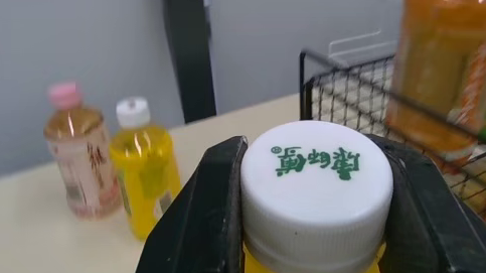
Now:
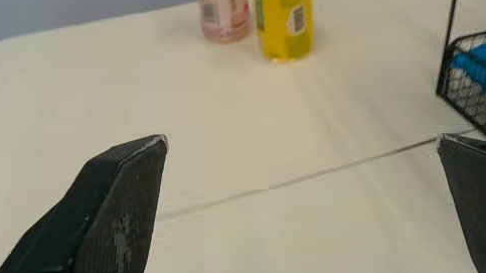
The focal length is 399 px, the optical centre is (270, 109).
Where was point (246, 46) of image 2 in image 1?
[116, 222]
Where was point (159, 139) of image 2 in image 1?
on the gripper
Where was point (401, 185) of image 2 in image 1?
out of view
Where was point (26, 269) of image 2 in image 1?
on the gripper
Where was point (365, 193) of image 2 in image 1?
out of view
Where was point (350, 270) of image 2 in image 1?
out of view
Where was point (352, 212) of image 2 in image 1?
out of view
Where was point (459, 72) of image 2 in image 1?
hidden
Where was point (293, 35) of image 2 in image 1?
hidden
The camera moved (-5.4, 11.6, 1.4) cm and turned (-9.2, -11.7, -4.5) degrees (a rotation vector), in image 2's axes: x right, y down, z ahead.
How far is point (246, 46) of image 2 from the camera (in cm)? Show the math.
Match in image 1: (116, 222)
Lens distortion: small
Corrected for the turn = (116, 222) rotated by (9.2, 11.7, 4.5) degrees = (202, 143)
Parallax in y = 143 − 46 = 97 px
Pixels from centre = 143 − 109 = 34 px
Depth = (focal length × move down − pixels from centre × move ahead) / parallax = (399 × 11.6 − 34 × 1.4) / 97 = (4628.4 − 47.6) / 97 = 4580.8 / 97 = 47.2 cm
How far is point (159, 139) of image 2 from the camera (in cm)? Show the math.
Match in image 1: it moves with the camera, so can't triangulate
Depth ≈ 9.8 cm
